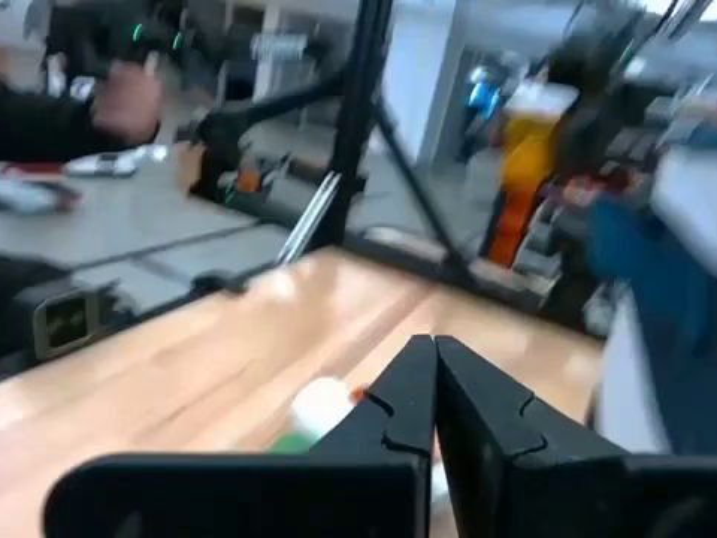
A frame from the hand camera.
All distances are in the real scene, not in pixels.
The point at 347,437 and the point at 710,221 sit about 12.4 cm from each other.
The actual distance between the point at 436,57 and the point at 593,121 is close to 506.9 cm.
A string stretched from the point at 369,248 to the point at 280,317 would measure 25.5 cm.
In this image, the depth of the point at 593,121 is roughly 42.3 cm.
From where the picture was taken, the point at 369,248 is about 74.0 cm away.
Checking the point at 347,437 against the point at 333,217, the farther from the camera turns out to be the point at 333,217.
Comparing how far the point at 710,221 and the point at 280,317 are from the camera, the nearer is the point at 710,221.
